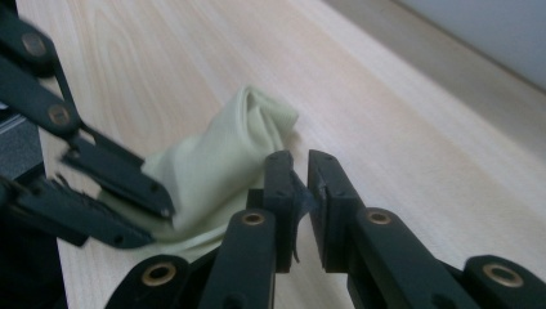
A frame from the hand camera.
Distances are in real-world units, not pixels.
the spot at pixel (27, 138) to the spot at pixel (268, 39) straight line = 121 cm
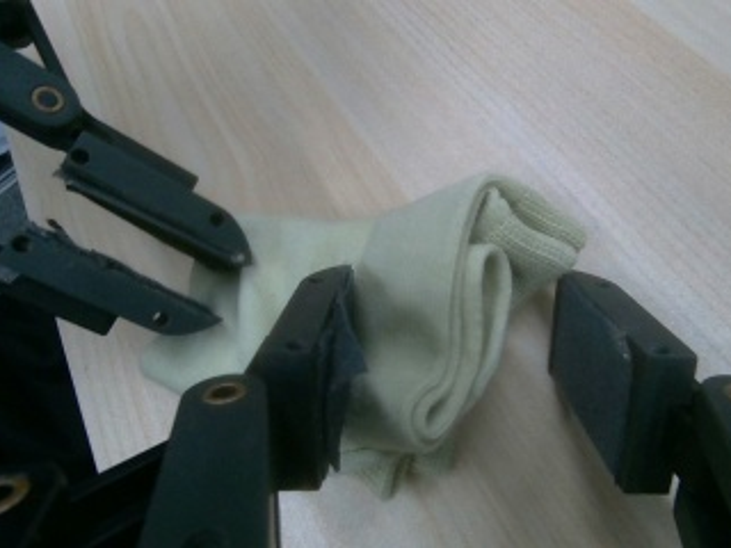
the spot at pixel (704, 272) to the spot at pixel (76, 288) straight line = 13 cm
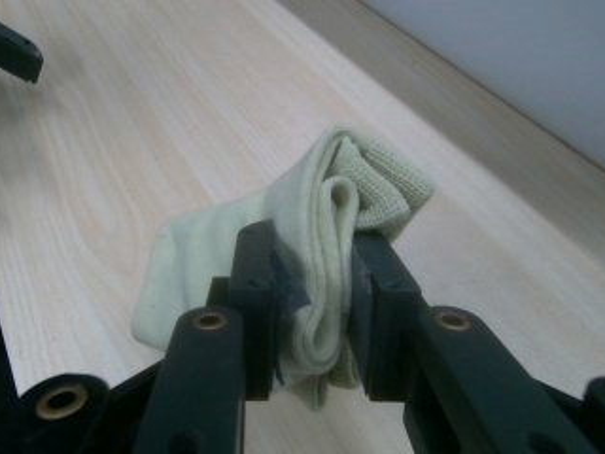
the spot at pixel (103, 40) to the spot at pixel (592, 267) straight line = 28 cm
